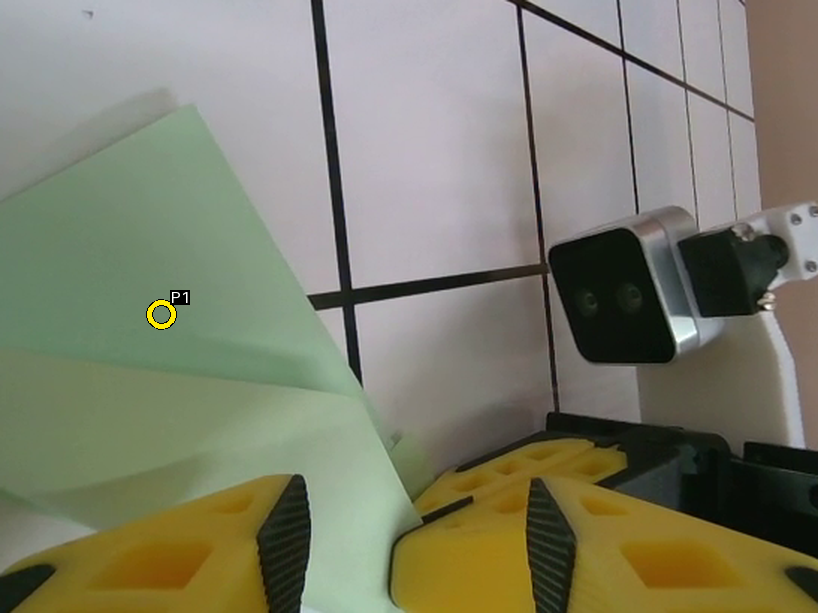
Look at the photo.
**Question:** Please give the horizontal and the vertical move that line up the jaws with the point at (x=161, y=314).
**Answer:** 1.9 in left and 0.7 in up.

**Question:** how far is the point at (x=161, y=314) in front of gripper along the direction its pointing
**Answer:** 1.2 in.

